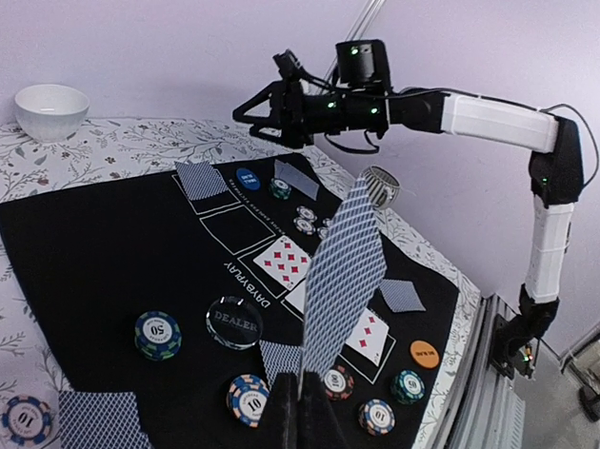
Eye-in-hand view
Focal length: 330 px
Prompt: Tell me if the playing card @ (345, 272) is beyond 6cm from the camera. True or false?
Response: true

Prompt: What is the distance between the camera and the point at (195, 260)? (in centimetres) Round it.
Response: around 36cm

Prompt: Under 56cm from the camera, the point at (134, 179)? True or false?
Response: true

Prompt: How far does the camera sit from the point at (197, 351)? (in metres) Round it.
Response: around 0.28m

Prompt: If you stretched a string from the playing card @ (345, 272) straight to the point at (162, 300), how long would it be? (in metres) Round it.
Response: around 0.24m

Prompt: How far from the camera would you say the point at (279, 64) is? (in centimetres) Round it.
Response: around 43cm

